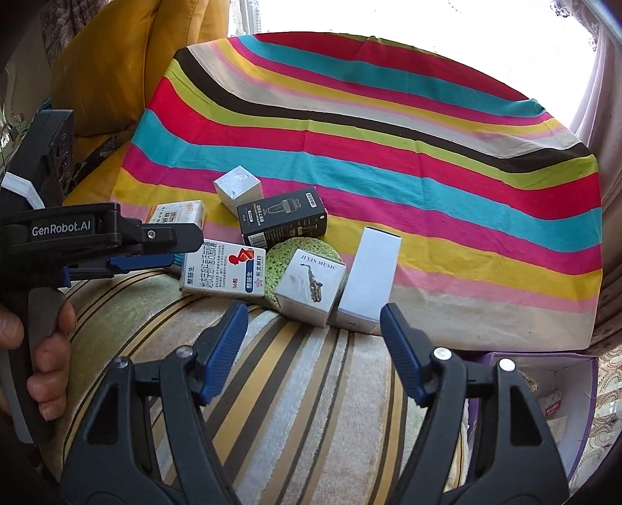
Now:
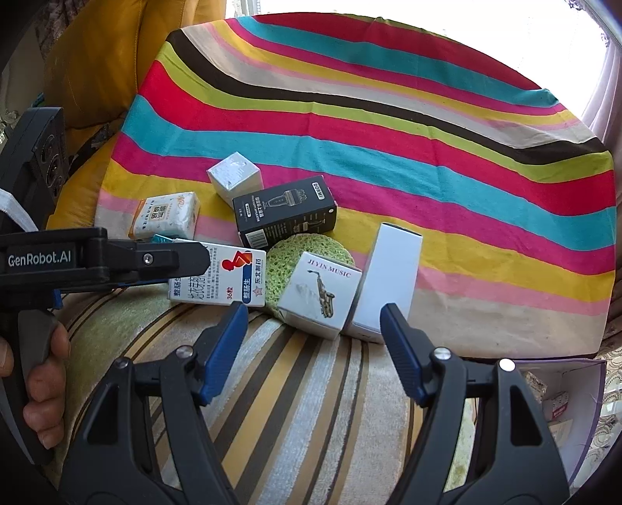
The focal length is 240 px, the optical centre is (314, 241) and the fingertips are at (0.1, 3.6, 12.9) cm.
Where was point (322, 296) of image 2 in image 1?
[312, 284]
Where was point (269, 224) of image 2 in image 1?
[269, 228]
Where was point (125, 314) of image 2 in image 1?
[137, 302]
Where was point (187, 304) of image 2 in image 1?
[196, 295]
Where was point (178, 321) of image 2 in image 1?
[186, 308]
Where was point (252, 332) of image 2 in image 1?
[252, 319]
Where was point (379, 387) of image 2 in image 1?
[361, 367]
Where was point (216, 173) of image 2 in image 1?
[222, 184]
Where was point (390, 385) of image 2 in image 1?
[372, 366]
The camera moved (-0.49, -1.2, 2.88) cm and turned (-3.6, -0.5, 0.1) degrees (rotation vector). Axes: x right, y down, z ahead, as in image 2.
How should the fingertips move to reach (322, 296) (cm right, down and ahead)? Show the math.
Match in image 1: (312, 284)
Lens distortion: small
With the camera's turn undone = (312, 284) rotated by (3.6, 0.5, -0.1) degrees = (314, 269)
Shift in y = 269 - 296 = -27 px
Pixels from centre = 269 - 241 = 28 px
Depth = (focal length * move down - pixels from centre * move ahead) / shift = (240 * (-1.2) - 28 * 2.88) / (-27) = (-288 - 80.64) / (-27) = -368.64 / (-27) = 13.7 cm
Right of the camera = (x - centre x) * depth / focal length = (322 - 314) * 13.7 / 240 = 0.5 cm
Down from the camera = (y - centre y) * depth / focal length = (296 - 241) * 13.7 / 240 = 3.1 cm
Offset = (right, down, depth) - fingertips = (0.5, 3.1, 13.7) - (0.1, 3.6, 12.9) = (0.4, -0.5, 0.8) cm
Between the fingers? maybe
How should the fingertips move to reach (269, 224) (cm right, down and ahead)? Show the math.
Match in image 1: (269, 228)
Lens distortion: small
With the camera's turn undone = (269, 228) rotated by (3.6, 0.5, -0.1) degrees = (271, 213)
Shift in y = 213 - 224 = -11 px
Pixels from centre = 213 - 241 = -28 px
Depth = (focal length * move down - pixels from centre * move ahead) / shift = (240 * (-1.2) - (-28) * 2.88) / (-11) = (-288 - (-80.64)) / (-11) = -207.36 / (-11) = 18.9 cm
Right of the camera = (x - centre x) * depth / focal length = (269 - 314) * 18.9 / 240 = -3.5 cm
Down from the camera = (y - centre y) * depth / focal length = (224 - 241) * 18.9 / 240 = -1.3 cm
Offset = (right, down, depth) - fingertips = (-3.5, -1.3, 18.9) - (0.1, 3.6, 12.9) = (-3.6, -4.9, 6.0) cm
Between the fingers? no
